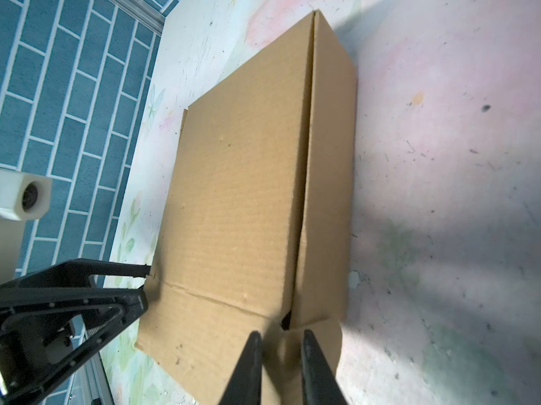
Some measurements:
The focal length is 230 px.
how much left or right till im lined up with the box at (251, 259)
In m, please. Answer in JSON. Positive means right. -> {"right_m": -0.012}
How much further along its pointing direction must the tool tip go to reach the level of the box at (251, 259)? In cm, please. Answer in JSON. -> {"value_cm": 2.7}
